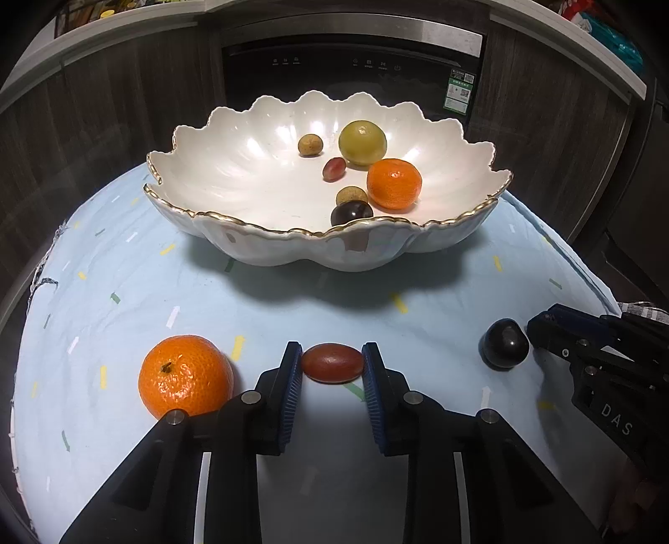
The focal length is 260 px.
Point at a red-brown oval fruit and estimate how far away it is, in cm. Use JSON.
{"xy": [332, 362], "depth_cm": 11.1}
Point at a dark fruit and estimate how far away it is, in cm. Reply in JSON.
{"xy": [350, 212], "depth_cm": 15.7}
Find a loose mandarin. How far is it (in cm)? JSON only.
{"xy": [186, 377], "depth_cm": 8.5}
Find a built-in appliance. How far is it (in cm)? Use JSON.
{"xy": [355, 67], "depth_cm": 36.4}
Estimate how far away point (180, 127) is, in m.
0.17
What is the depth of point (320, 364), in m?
0.11
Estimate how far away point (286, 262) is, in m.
0.12
